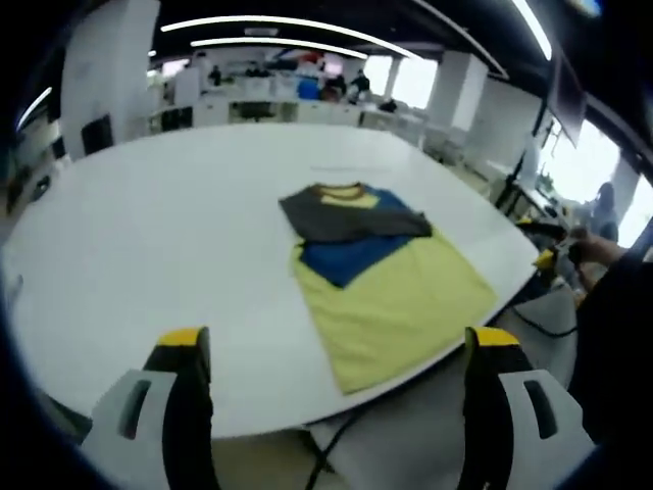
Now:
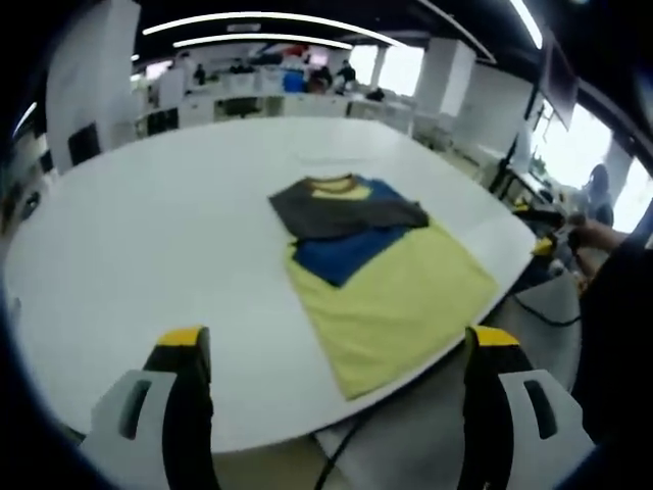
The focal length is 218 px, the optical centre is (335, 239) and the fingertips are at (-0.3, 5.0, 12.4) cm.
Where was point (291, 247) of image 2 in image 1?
[298, 248]
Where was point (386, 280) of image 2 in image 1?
[388, 284]
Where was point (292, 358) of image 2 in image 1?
[293, 353]
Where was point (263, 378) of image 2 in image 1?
[263, 370]
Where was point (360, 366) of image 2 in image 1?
[359, 365]
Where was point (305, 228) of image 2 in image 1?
[312, 231]
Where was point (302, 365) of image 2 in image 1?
[302, 360]
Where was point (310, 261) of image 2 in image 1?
[316, 263]
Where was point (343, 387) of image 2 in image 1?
[340, 383]
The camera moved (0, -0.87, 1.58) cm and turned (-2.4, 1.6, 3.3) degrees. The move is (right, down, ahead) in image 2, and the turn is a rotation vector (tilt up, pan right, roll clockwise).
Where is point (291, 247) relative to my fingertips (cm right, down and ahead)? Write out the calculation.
In image 1: (298, 248)
Lens distortion: small
Corrected for the turn = (298, 248) rotated by (2.4, -1.6, -3.3) degrees = (292, 241)
Parallax in y = 241 − 247 = -6 px, too small to triangulate
Depth ≈ 33.4 cm
Right of the camera ≈ -6.9 cm
Down from the camera ≈ 1.3 cm
Offset = (right, down, depth) − fingertips = (-6.9, 1.3, 33.4) − (-0.3, 5.0, 12.4) = (-6.6, -3.7, 21.0) cm
Is that point where the fingertips would close? no
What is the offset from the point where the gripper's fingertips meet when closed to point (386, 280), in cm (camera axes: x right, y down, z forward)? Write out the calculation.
In image 1: (388, 284)
Lens distortion: small
Corrected for the turn = (388, 284) rotated by (2.4, -1.6, -3.3) degrees = (383, 271)
Parallax in y = 271 − 280 = -9 px, too small to triangulate
Depth ≈ 32.8 cm
Right of the camera ≈ 7.9 cm
Down from the camera ≈ 6.4 cm
Offset = (right, down, depth) − fingertips = (7.9, 6.4, 32.8) − (-0.3, 5.0, 12.4) = (8.2, 1.4, 20.4) cm
Is that point where the fingertips would close? no
